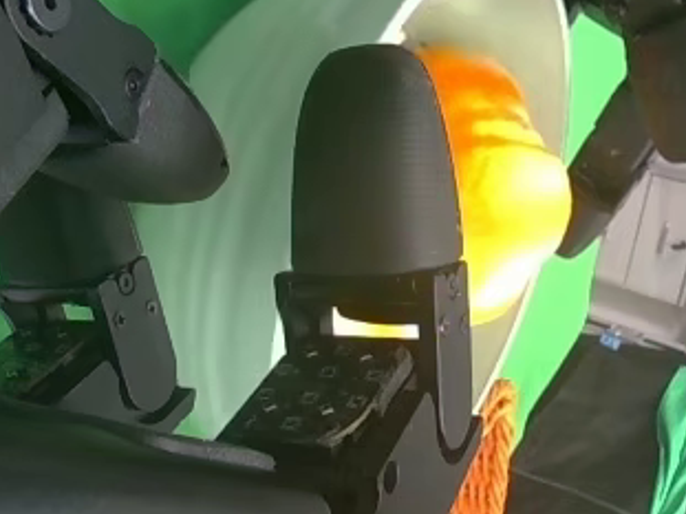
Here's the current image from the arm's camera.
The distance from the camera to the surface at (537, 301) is 0.69m.
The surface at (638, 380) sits 1.34m from the camera.
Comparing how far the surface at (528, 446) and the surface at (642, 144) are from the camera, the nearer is the surface at (642, 144).
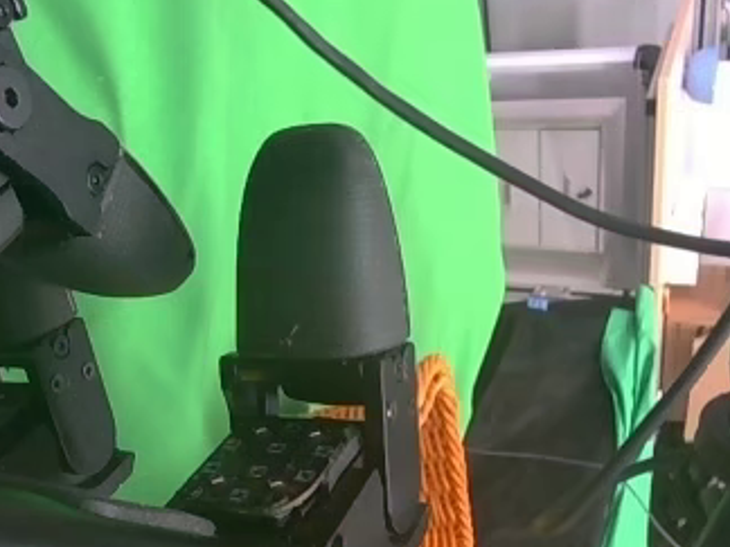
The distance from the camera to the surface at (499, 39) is 2.65m.
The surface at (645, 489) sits 1.35m from the camera.
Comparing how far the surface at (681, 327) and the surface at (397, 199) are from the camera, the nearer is the surface at (397, 199).
